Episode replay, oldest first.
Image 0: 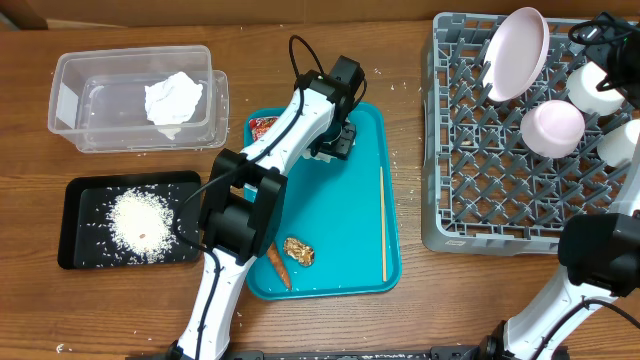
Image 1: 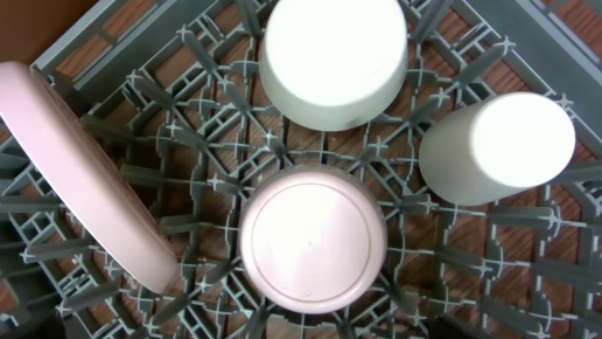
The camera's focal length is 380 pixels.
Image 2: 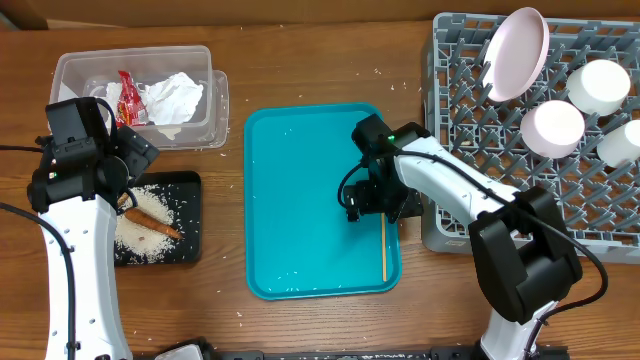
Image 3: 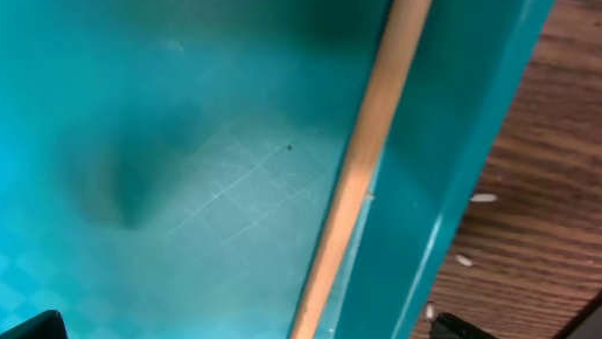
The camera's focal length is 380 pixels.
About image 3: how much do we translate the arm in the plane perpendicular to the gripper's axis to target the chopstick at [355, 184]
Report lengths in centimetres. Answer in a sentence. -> The horizontal and vertical correction to target the chopstick at [355, 184] is 2.8 cm right and 3.4 cm up.
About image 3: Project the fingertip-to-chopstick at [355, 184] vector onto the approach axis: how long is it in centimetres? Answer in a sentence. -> The approach-axis offset between the TCP and the chopstick at [355, 184] is 1.6 cm.
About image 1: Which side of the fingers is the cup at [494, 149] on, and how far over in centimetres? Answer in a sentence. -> The side-to-side move that centers the gripper on the cup at [494, 149] is 14.8 cm right.
